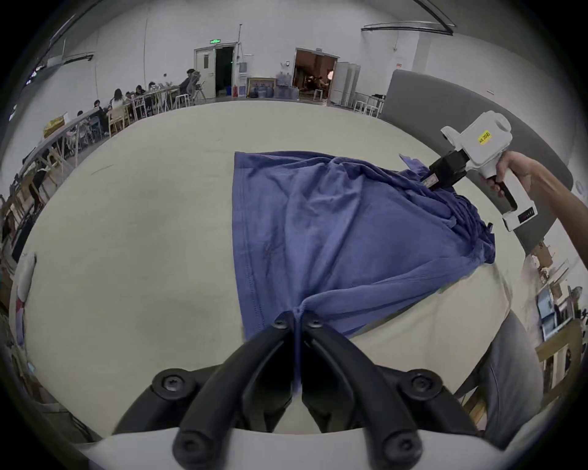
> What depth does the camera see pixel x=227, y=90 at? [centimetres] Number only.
479.0
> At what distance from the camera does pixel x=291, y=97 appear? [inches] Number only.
186.4
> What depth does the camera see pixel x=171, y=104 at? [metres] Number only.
2.816
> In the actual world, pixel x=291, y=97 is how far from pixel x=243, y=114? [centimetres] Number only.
587.2
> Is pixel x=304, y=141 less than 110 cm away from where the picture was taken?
yes
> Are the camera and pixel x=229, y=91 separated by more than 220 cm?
yes
